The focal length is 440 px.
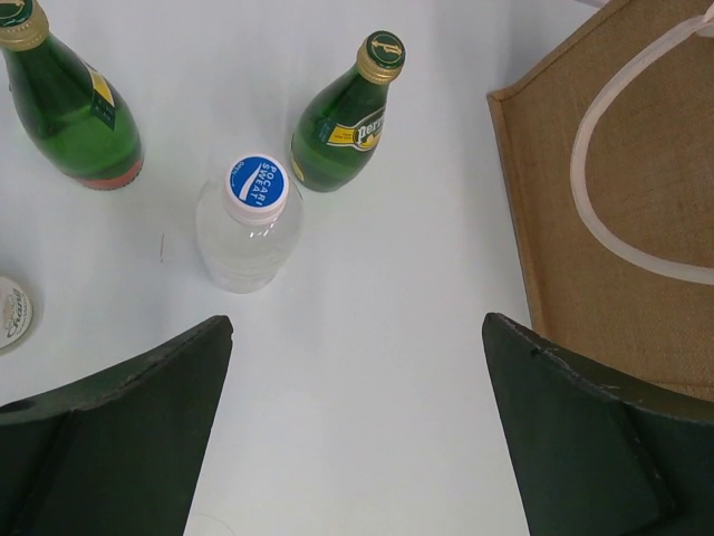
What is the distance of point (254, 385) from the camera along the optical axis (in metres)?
0.38

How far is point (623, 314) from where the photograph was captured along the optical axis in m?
0.37

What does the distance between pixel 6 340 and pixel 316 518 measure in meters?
0.28

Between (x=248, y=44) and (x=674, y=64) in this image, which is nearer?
(x=674, y=64)

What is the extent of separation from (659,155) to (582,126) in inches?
2.71

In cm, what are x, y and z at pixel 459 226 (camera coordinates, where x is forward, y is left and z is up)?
(46.8, -10.5, 4.9)

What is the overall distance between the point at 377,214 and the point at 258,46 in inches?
8.06

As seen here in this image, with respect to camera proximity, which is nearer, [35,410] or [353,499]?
[35,410]

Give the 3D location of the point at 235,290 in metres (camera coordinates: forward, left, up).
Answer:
(0.370, 0.106, -0.016)

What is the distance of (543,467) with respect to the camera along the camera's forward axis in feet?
0.34

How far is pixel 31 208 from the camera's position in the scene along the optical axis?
350 millimetres

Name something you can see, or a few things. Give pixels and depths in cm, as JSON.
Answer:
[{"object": "bag", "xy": [625, 235], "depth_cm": 34.7}]

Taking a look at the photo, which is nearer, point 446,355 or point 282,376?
point 282,376

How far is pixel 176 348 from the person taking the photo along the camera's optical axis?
110mm

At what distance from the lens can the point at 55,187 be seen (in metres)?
0.36

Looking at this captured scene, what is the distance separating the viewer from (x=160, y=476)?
0.10 meters

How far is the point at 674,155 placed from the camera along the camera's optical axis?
0.31 m

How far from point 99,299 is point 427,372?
11.89 inches
